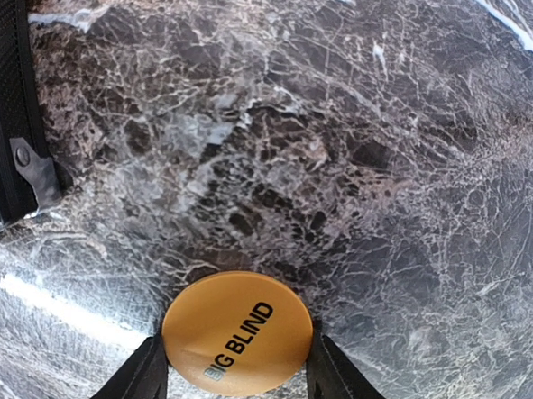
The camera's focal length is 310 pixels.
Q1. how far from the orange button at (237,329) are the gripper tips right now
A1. Looks like 0.4 in.

